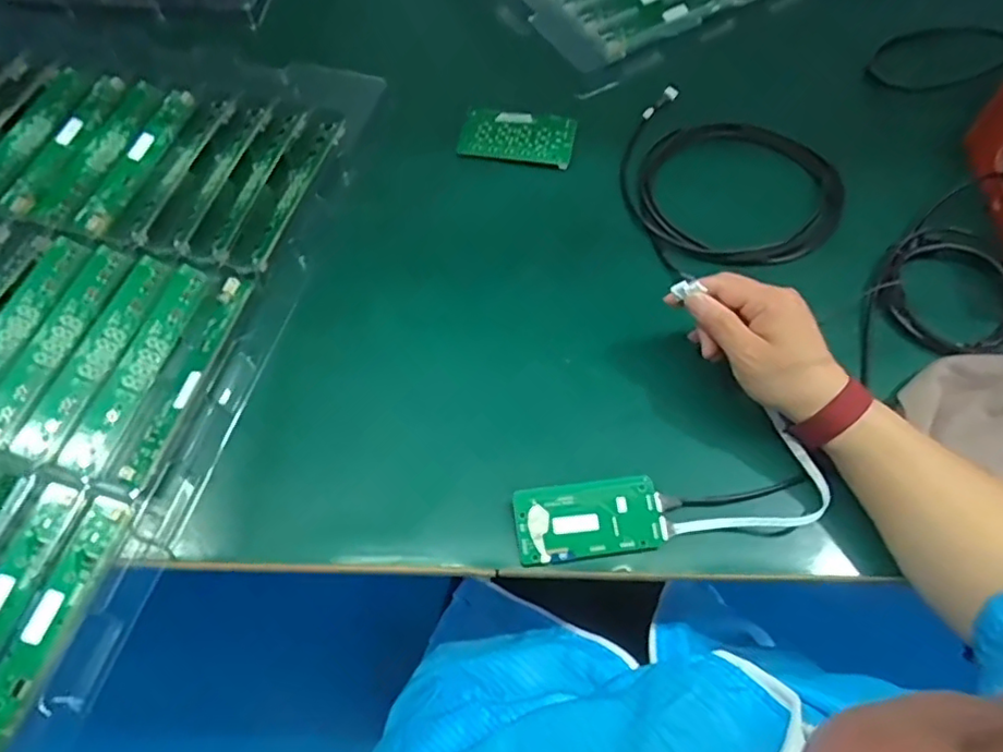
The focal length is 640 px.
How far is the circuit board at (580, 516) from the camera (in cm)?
43.4
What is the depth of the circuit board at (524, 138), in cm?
60.7
